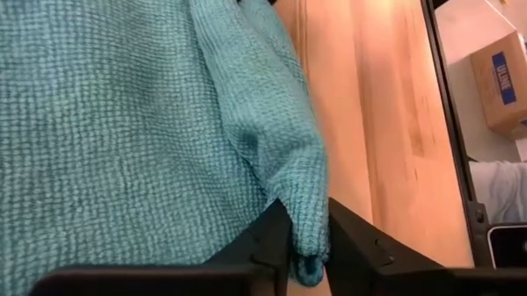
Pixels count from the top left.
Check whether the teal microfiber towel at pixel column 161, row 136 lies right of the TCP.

No

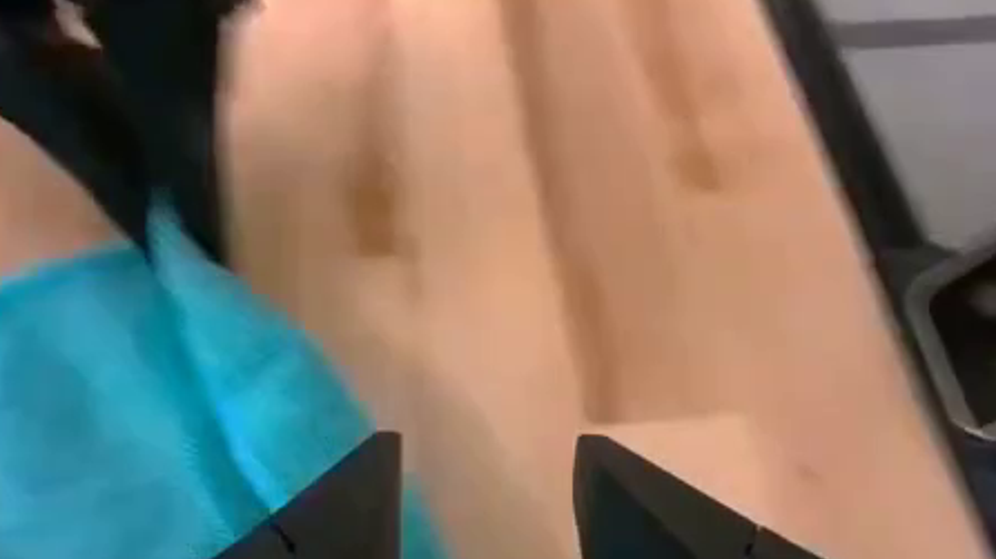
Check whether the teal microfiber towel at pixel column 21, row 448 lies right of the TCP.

No

